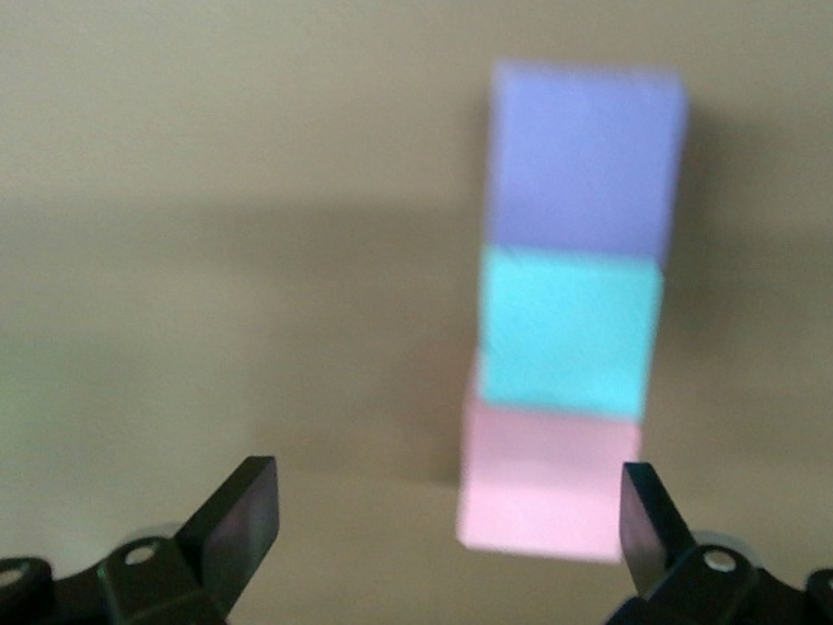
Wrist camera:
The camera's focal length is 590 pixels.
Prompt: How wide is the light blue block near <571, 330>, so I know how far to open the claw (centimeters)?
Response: 6.0 cm

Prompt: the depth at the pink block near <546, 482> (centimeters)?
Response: 22.4 cm

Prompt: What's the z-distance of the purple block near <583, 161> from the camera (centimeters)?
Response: 19.2 cm

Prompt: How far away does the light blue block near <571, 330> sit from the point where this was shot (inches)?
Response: 8.1 in

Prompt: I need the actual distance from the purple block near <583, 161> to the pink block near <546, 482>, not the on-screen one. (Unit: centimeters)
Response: 12.2 cm

